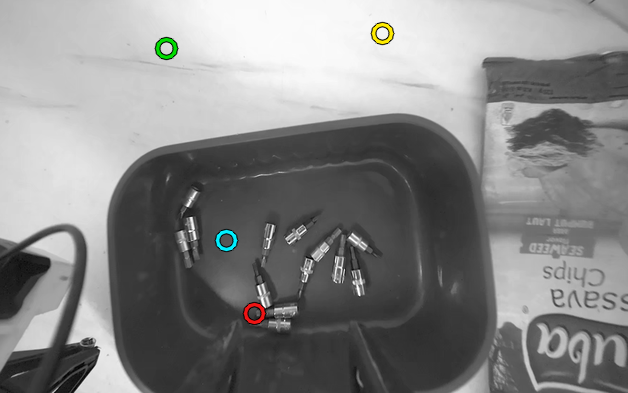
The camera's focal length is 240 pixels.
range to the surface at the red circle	8.3 in
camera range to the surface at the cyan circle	8.4 in
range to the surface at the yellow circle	8.7 in
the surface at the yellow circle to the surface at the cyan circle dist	8.8 in
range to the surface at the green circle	8.8 in
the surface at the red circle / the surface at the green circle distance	9.9 in
